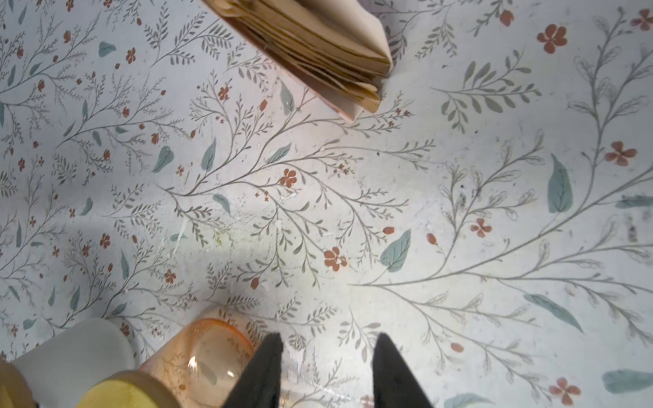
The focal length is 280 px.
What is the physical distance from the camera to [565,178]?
178 millimetres

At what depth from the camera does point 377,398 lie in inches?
3.75

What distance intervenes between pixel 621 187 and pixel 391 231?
140 millimetres

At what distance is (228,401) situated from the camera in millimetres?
68

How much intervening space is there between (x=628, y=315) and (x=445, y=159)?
134mm

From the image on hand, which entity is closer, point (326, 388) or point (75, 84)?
point (326, 388)

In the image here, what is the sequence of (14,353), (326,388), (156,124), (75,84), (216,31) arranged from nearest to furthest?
(326,388) < (216,31) < (156,124) < (75,84) < (14,353)

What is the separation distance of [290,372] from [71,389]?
0.190 metres

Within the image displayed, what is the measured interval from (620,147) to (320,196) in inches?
7.76

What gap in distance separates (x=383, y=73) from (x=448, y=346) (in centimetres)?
19.0

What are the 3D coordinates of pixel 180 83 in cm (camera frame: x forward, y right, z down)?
(29.0, -15.2, -11.9)

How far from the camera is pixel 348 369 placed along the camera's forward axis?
230 millimetres

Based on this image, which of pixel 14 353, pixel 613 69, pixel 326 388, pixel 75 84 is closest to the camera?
pixel 613 69

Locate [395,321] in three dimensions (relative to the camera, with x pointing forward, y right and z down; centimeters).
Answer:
(21.7, 5.2, 8.1)

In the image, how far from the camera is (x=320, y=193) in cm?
23.7

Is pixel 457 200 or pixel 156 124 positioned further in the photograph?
pixel 156 124

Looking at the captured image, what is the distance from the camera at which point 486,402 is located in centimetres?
19.7

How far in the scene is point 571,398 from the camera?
18.0 cm

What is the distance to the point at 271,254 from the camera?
0.833 feet

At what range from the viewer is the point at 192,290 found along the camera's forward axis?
0.935 feet

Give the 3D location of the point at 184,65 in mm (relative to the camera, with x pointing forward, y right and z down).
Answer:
(288, -148, -135)

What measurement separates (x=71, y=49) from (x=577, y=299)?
56.4 cm

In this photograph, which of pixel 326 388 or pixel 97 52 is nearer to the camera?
pixel 326 388
